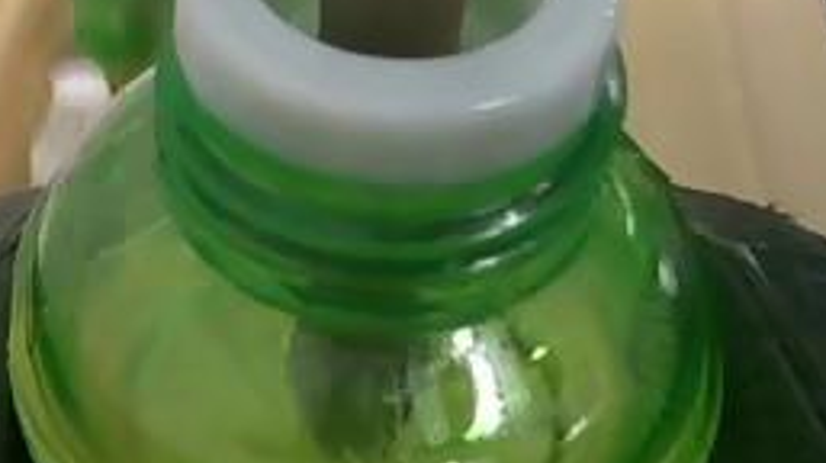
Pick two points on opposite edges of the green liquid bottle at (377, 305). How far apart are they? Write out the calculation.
True size ≈ 4.0 cm
Edges: (16, 406), (675, 223)
Apparent size = √((675 - 16)² + (406 - 223)²) = 684 px
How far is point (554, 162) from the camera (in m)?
0.061
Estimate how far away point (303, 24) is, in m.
0.070
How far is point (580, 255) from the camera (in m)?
0.069
